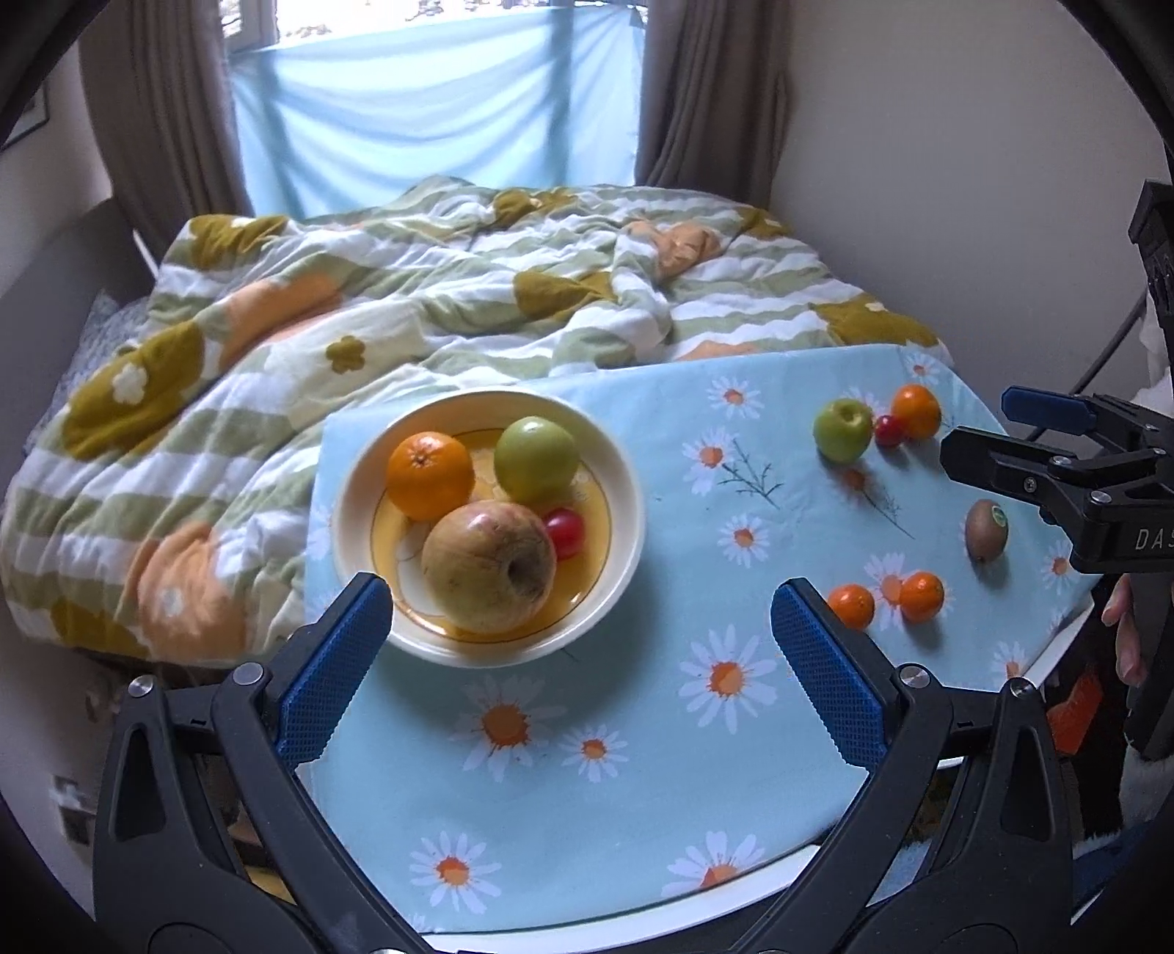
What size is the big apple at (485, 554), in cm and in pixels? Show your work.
True span ≈ 6.6 cm
Opposite edges: (466, 505), (514, 628)
Apparent span = sqrt((514 - 466)^2 + (628 - 505)^2) = 132 px
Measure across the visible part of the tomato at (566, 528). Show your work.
True span ≈ 3.1 cm
Opposite edges: (558, 507), (576, 555)
Apparent span = sqrt((576 - 558)^2 + (555 - 507)^2) = 51 px
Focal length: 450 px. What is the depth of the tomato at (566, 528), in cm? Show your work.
Distance = focal length * true span / apparent span = 450 * 3.1 / 51 = 27.4 cm
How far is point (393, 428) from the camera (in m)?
0.30
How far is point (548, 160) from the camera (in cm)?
128.7
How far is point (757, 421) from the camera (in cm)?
37.3
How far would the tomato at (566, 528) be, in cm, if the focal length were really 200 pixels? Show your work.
Distance = focal length * true span / apparent span = 200 * 3.1 / 51 = 12.2 cm
